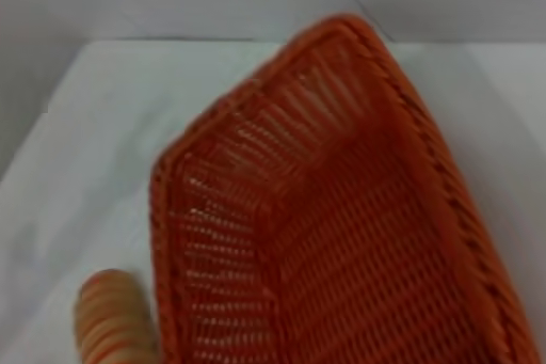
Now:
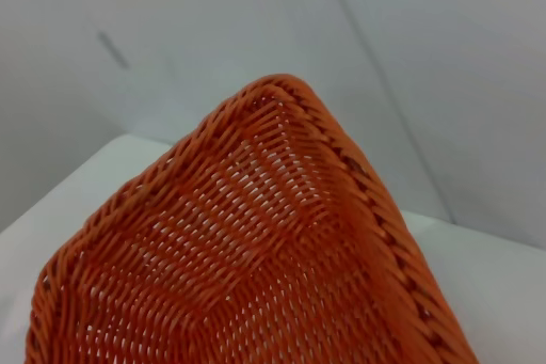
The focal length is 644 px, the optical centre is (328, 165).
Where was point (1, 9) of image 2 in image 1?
out of view
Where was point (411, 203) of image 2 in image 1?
hidden
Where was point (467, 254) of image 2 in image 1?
[409, 67]
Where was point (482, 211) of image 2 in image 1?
[412, 26]
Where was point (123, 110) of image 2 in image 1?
[82, 19]
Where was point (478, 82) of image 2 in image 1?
out of view
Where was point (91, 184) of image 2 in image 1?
[78, 95]
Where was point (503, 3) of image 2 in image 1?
out of view
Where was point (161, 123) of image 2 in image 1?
[120, 22]
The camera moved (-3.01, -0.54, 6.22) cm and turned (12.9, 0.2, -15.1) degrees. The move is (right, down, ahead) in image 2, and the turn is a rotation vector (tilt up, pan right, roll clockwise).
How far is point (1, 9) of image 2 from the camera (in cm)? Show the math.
In image 1: out of view, so can't triangulate
Estimated depth ≈ 78.4 cm
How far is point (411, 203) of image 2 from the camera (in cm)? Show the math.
In image 1: hidden, so can't triangulate
Estimated depth ≈ 47.6 cm
